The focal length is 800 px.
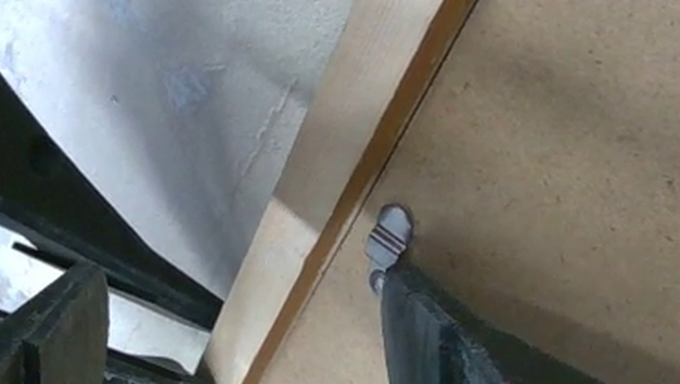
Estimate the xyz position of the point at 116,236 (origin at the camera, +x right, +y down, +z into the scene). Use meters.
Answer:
(-0.050, 0.010, 0.171)

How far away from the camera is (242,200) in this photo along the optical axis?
0.671 feet

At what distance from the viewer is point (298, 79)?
0.175 meters

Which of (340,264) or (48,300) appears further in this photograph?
(340,264)

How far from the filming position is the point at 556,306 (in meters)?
0.134

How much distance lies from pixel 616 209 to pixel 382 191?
0.044 m

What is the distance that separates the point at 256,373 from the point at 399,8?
0.352 feet

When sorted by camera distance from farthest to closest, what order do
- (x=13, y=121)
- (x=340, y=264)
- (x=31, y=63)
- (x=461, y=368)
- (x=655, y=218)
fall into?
(x=31, y=63) → (x=340, y=264) → (x=13, y=121) → (x=655, y=218) → (x=461, y=368)

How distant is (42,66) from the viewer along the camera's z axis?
0.884ft

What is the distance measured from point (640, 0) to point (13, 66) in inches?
9.49

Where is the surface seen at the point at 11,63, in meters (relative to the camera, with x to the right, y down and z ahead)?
(-0.124, -0.049, 0.289)

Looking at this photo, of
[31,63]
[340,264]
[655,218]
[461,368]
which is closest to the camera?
[461,368]

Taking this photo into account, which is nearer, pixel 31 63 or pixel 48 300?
pixel 48 300

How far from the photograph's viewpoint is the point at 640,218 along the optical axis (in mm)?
120

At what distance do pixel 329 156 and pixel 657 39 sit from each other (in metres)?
0.058

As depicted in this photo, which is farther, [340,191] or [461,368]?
[340,191]

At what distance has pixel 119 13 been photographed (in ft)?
0.726

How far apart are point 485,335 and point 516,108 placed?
4.0 centimetres

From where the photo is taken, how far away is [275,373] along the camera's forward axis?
0.197 m

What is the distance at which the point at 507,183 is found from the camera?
13.4 cm

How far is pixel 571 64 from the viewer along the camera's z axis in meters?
0.121

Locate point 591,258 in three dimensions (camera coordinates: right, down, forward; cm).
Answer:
(3.8, 1.0, 12.7)

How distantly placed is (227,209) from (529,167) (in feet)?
0.331
